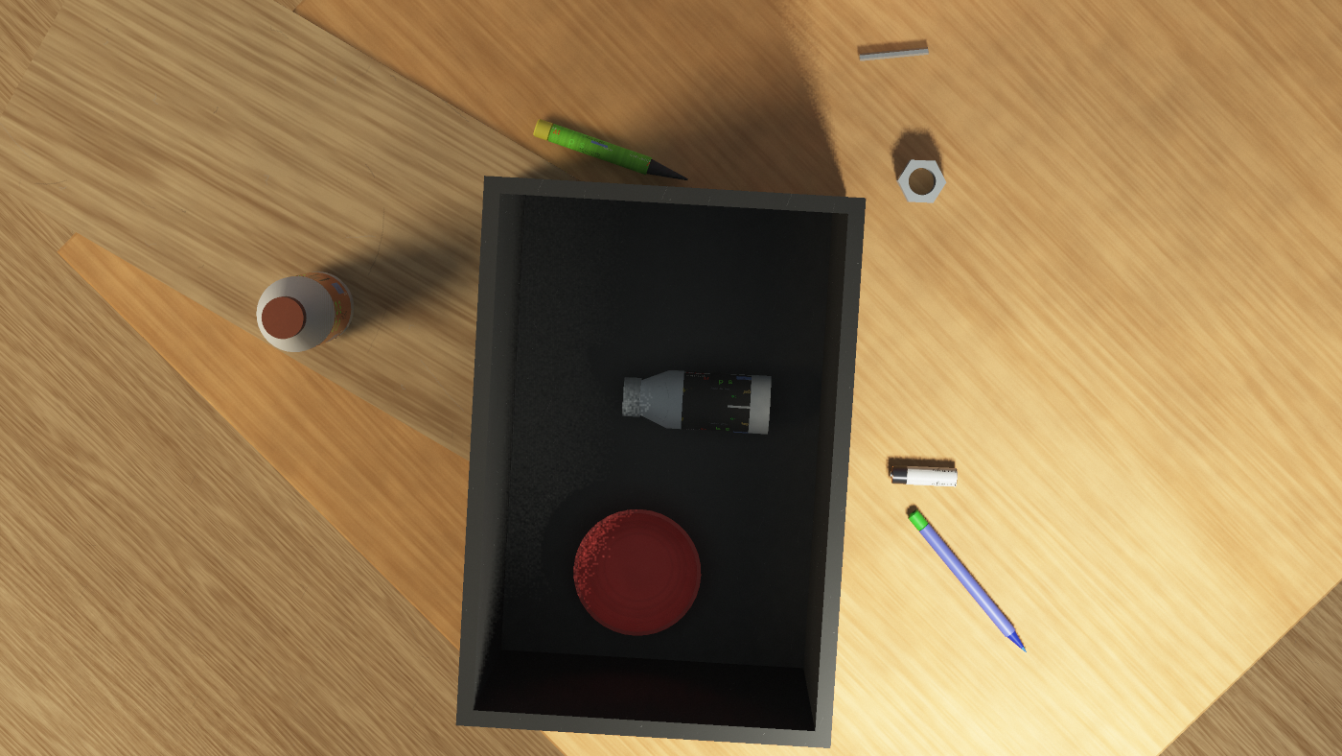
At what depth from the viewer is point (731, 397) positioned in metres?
1.80

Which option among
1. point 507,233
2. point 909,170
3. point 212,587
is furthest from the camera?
point 212,587

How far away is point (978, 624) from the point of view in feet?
6.10

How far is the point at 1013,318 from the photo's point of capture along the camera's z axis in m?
1.84

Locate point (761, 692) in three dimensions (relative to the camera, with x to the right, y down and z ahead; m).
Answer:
(0.067, 0.233, 1.759)

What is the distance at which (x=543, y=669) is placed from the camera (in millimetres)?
1796

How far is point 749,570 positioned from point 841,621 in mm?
83

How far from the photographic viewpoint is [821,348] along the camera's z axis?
183.7cm

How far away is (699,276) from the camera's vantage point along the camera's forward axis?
1835mm

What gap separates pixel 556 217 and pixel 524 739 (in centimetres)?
88.1

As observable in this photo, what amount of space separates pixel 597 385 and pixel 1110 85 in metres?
0.46

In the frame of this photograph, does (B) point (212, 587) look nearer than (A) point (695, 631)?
No

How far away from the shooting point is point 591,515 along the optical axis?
1.85 meters

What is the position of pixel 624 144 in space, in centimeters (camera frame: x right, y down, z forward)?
(-3.6, -18.0, 183.3)

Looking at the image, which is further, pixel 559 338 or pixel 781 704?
pixel 559 338

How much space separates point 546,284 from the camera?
72.34 inches

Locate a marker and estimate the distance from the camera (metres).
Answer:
[602,150], 1.820 metres

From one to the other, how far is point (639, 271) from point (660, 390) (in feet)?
0.33
